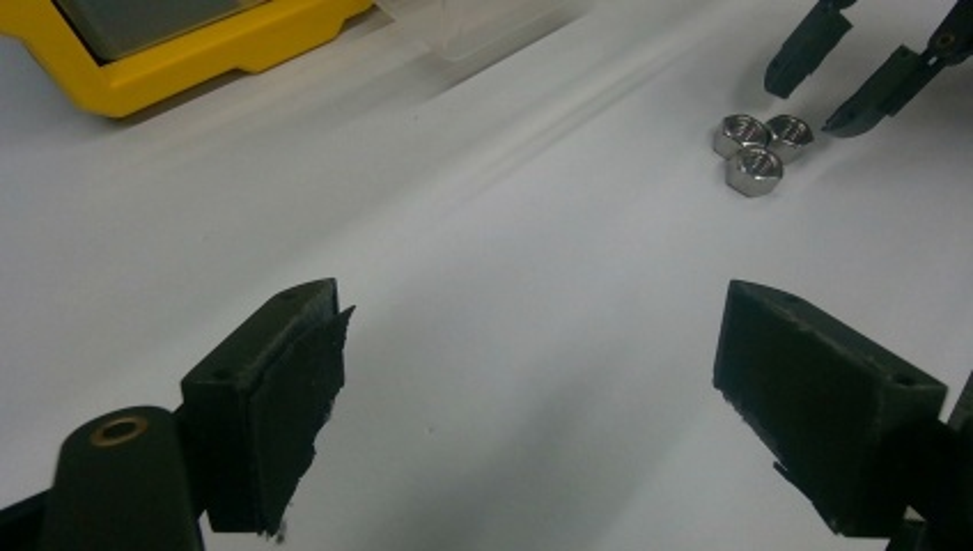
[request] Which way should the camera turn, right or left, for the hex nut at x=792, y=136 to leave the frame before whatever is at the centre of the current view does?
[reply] left
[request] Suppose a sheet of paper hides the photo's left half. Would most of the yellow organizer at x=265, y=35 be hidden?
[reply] yes
